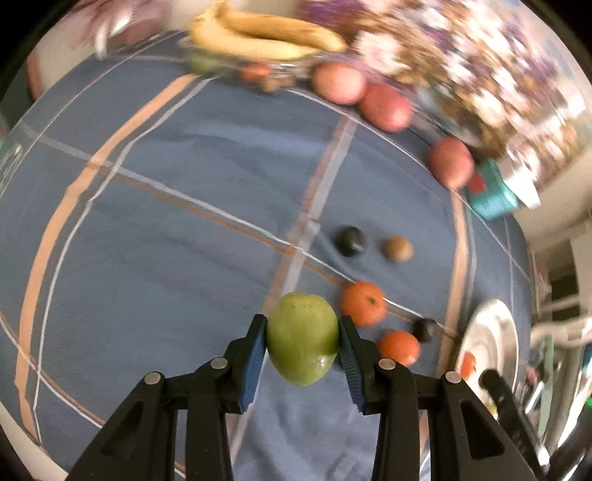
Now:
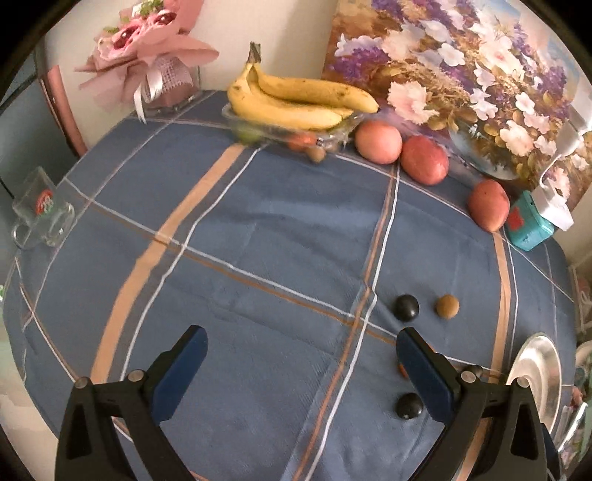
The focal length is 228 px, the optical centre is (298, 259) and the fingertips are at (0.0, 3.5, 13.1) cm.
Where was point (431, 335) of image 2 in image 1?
[377, 277]
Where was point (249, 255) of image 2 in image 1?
[181, 175]
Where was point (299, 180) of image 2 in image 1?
[246, 106]
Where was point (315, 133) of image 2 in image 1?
[271, 65]
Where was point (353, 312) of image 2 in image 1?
[290, 240]
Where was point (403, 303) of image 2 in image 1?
[348, 235]
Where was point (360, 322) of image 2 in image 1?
[297, 251]
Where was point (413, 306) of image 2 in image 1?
[359, 241]
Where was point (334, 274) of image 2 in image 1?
[271, 198]
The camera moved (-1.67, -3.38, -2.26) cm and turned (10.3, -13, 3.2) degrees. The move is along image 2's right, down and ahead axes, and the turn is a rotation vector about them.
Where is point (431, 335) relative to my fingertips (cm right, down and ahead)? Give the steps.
Same point in image 1: (377, 277)
Lens distortion: too large to triangulate
Estimated depth ~ 20.9 cm
Right of the camera ~ 14.5 cm
Down from the camera ~ 8.3 cm
From the fingertips = (right, down, depth) - fingertips = (14.5, 8.3, 20.9) - (0.0, 3.5, 13.1) = (14.5, 4.8, 7.8) cm
Between the fingers? no
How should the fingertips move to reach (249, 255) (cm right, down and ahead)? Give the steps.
Same point in image 1: (181, 175)
Lens distortion: too large to triangulate
Estimated depth ~ 23.4 cm
Right of the camera = (x - centre x) * depth / focal length = (249 - 298) * 23.4 / 228 = -5.0 cm
Down from the camera = (y - centre y) * depth / focal length = (255 - 259) * 23.4 / 228 = -0.4 cm
From the fingertips = (right, down, depth) - fingertips = (-5.0, -0.4, 23.4) - (0.0, 3.5, 13.1) = (-5.0, -3.9, 10.3) cm
Between the fingers? no
